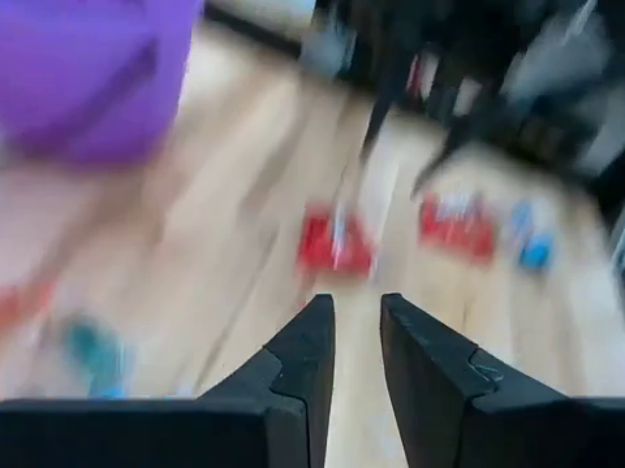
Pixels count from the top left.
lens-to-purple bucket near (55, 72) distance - 262 mm
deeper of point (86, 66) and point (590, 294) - point (590, 294)
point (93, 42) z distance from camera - 253 mm
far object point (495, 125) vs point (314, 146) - point (314, 146)
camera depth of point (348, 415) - 276 mm
